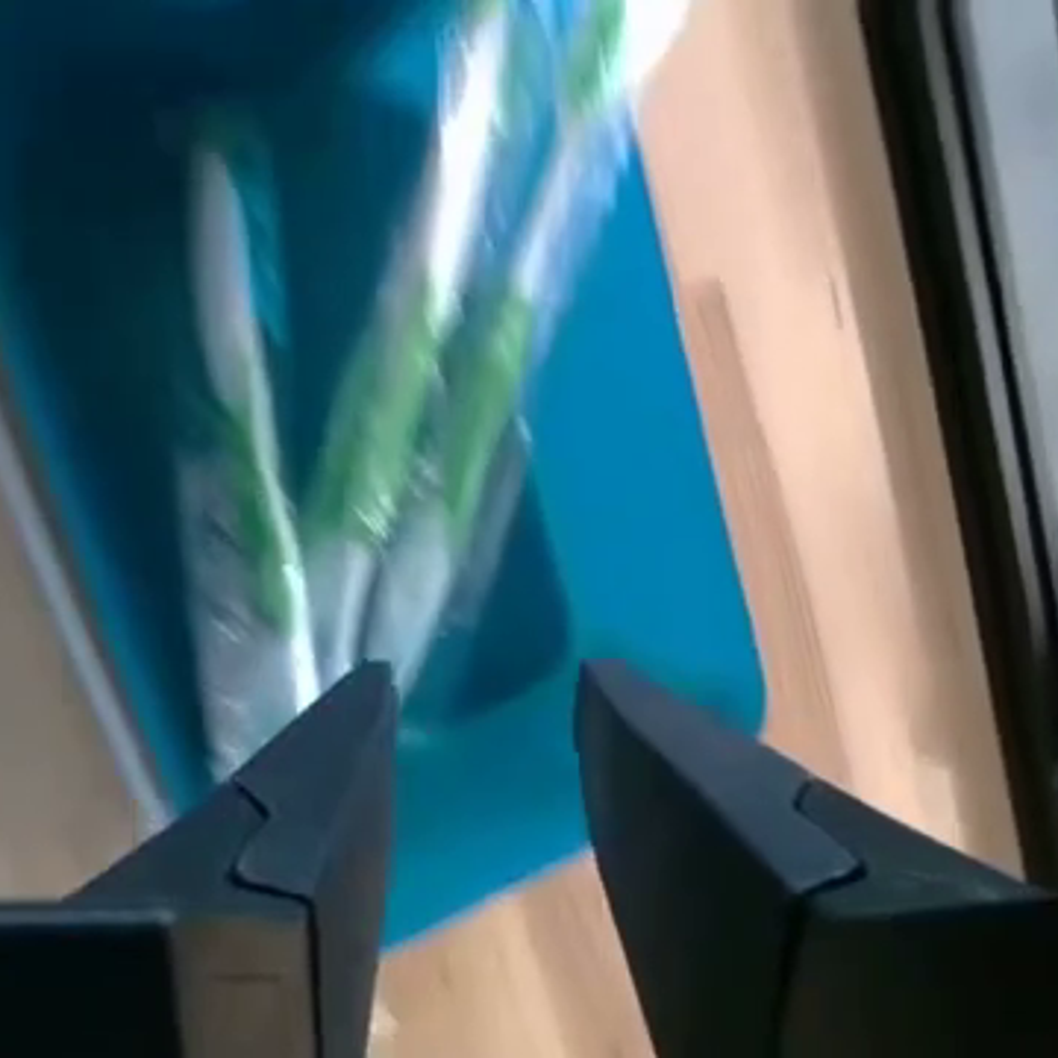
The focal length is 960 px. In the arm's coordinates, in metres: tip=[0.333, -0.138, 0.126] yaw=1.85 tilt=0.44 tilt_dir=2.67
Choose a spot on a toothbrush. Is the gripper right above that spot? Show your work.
Toothbrush: pixel (362, 471)
Spot straight below the gripper: (310, 593)
Gap right in the picture ≈ 0.009 m
Gap up in the picture ≈ 0.027 m
Picture right, in the arm's axes = (cos(yaw), sin(yaw)) = (cos(1.85), sin(1.85)) = (-0.276, 0.961)
Picture up, in the arm's axes = (-sin(yaw), cos(yaw)) = (-0.961, -0.276)
Move = gap right * picture right + gap up * picture up = 0.009 * (-0.276, 0.961) + 0.027 * (-0.961, -0.276) = (-0.028, 0.001) m
Goal = tip + move = (0.333, -0.138) + (-0.028, 0.001) = (0.305, -0.137) m
Length of the move = sqrt((-0.028)^2 + 0.001^2) = 0.028 m
Lined up (within 0.02 m)? 0.028 >= 0.02, so no
